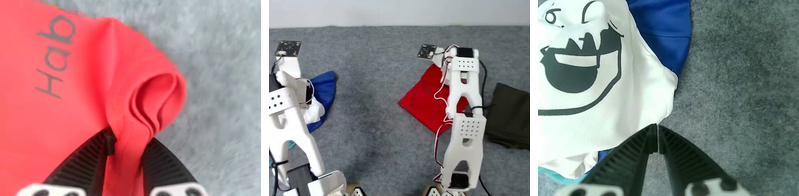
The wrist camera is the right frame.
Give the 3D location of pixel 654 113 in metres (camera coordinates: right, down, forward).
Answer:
(-0.014, 0.016, 0.191)

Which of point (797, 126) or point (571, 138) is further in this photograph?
point (797, 126)

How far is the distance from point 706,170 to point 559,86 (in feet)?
0.403

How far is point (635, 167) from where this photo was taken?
9.0cm

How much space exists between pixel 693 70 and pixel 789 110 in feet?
0.445

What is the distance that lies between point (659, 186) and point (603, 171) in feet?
0.681

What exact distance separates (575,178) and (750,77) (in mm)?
241

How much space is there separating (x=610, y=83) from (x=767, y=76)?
0.636 ft

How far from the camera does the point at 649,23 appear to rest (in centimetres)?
23.2

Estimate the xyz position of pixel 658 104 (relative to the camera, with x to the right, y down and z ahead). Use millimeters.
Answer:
(-9, 7, 192)

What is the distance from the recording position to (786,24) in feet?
0.745

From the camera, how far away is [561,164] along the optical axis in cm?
18.8

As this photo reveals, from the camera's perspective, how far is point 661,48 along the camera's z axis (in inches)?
9.19

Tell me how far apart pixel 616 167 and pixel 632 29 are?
153 mm

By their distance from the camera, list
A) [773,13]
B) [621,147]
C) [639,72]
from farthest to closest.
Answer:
[773,13], [639,72], [621,147]

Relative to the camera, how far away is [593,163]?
0.219m

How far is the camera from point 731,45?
0.772 ft

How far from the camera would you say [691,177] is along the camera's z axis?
0.084m

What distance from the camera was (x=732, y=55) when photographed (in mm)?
237

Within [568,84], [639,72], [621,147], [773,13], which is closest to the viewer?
[621,147]

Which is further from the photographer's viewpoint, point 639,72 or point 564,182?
point 564,182

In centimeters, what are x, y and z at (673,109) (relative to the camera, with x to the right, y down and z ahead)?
(0.8, 1.5, 25.3)

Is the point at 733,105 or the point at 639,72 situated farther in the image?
the point at 733,105
